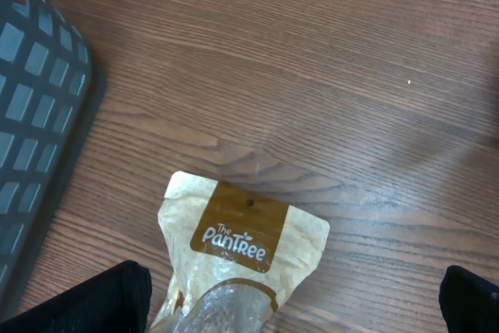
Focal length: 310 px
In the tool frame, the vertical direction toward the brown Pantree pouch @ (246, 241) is down.
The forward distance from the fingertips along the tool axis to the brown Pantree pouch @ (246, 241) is 13.0 centimetres.
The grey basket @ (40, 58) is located 25.4 centimetres from the end effector's fingertips.
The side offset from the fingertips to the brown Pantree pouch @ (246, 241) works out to 3.7 centimetres to the left.
